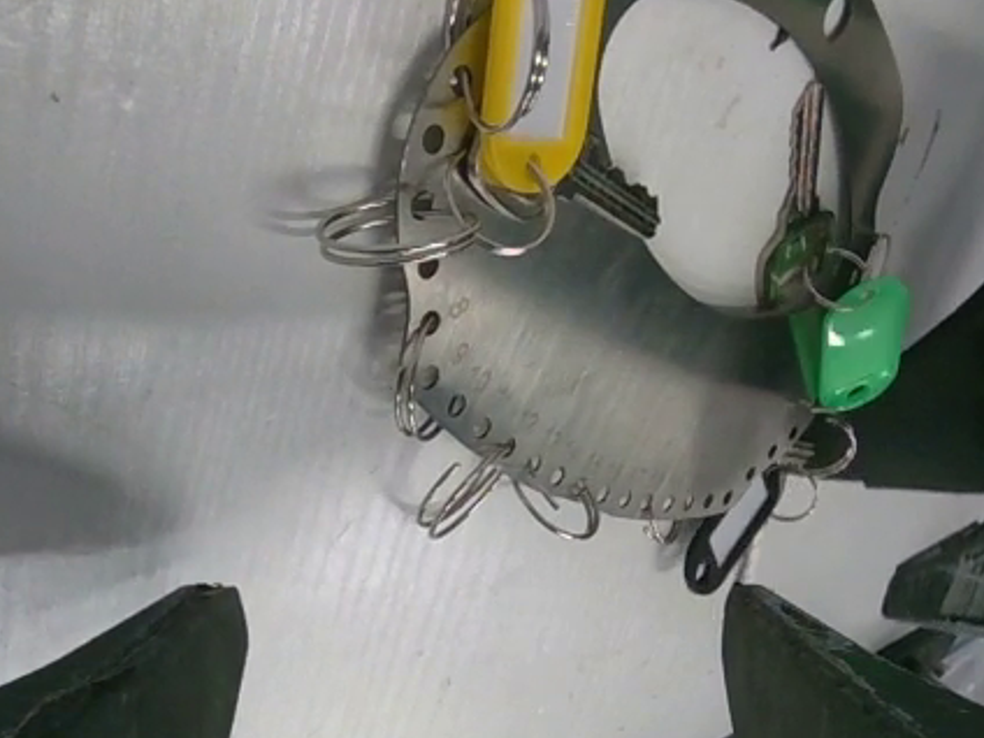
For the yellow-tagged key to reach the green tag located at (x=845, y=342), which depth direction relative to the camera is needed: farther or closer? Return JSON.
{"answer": "farther"}
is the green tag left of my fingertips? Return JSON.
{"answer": false}
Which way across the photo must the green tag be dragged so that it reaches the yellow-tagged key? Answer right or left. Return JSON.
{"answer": "left"}
